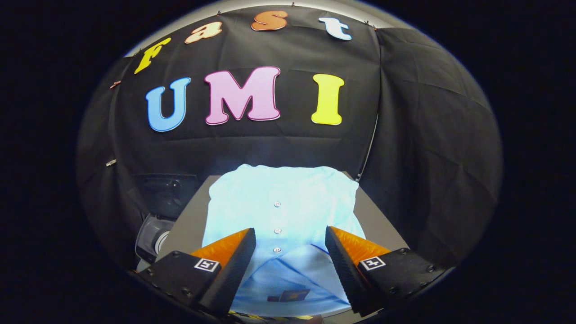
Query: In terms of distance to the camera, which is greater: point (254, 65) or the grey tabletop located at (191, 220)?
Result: Point (254, 65) is more distant.
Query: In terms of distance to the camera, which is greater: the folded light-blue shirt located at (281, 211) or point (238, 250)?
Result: The folded light-blue shirt located at (281, 211) is more distant.
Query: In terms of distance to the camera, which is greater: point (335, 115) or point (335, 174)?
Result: Point (335, 115) is more distant.
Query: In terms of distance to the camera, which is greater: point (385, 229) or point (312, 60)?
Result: Point (312, 60) is more distant.
